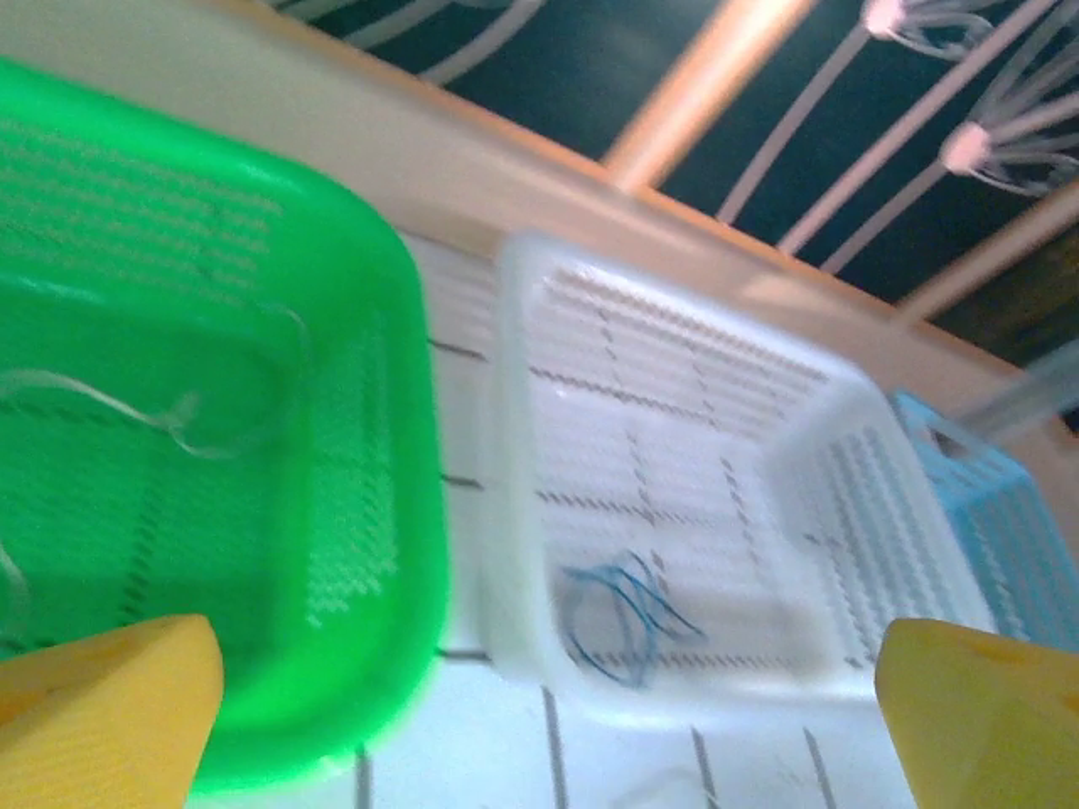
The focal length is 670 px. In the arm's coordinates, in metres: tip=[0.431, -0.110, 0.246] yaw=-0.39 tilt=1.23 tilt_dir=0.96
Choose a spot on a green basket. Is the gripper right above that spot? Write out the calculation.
Green basket: pixel (186, 268)
Spot straight below the gripper: (279, 804)
Gap right in the picture: about -0.092 m
Gap up in the picture: about 0.235 m
Picture right, in the arm's axes = (cos(yaw), sin(yaw)) = (cos(-0.39), sin(-0.39)) = (0.925, -0.380)
Picture up, in the arm's axes = (-sin(yaw), cos(yaw)) = (0.380, 0.925)
Move = gap right * picture right + gap up * picture up = -0.092 * (0.925, -0.380) + 0.235 * (0.380, 0.925) = (0.004, 0.252) m
Goal = tip + move = (0.431, -0.110) + (0.004, 0.252) = (0.435, 0.142) m
Distance to move = sqrt(0.004^2 + 0.252^2) = 0.252 m
Lined up (within 0.02 m)? 0.252 >= 0.02, so no
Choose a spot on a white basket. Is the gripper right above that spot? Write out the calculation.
White basket: pixel (671, 430)
Spot straight below the gripper: (279, 804)
Gap right in the picture: about 0.250 m
Gap up in the picture: about 0.286 m
Picture right, in the arm's axes = (cos(yaw), sin(yaw)) = (cos(-0.39), sin(-0.39)) = (0.925, -0.380)
Picture up, in the arm's axes = (-sin(yaw), cos(yaw)) = (0.380, 0.925)
Move = gap right * picture right + gap up * picture up = 0.250 * (0.925, -0.380) + 0.286 * (0.380, 0.925) = (0.340, 0.170) m
Goal = tip + move = (0.431, -0.110) + (0.340, 0.170) = (0.771, 0.060) m
Distance to move = sqrt(0.340^2 + 0.170^2) = 0.380 m
Lined up (within 0.02 m)? 0.380 >= 0.02, so no
